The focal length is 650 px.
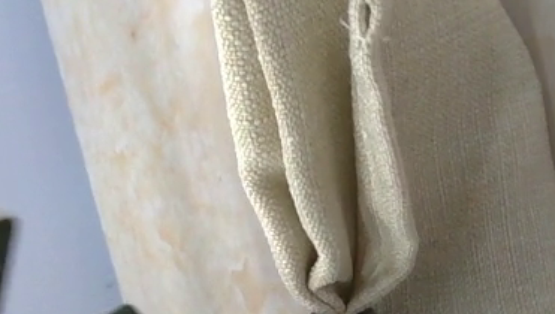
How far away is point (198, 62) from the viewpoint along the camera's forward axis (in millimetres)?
327

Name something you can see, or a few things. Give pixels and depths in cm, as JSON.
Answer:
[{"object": "napkin", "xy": [449, 213], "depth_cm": 13.1}]

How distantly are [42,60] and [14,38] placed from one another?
1.20 inches

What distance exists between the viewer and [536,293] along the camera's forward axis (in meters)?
0.13

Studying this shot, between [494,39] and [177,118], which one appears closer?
[494,39]

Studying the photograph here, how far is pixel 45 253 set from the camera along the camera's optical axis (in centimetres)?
65.8

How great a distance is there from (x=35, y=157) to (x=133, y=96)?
26.6 cm

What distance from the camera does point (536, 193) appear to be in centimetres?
13.3

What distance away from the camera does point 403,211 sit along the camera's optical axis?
0.389 feet

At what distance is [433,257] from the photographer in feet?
0.43

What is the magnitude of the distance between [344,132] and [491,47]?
38 mm

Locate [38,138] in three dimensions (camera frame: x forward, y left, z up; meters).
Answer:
(0.666, 0.228, 0.015)

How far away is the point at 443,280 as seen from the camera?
131 mm

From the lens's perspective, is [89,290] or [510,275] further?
[89,290]

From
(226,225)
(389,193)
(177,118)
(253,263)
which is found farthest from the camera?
(177,118)

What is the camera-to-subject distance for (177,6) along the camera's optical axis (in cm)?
33.6

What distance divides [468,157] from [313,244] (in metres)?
0.04

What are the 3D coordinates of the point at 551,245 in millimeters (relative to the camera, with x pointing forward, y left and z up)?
(133, -59, -19)
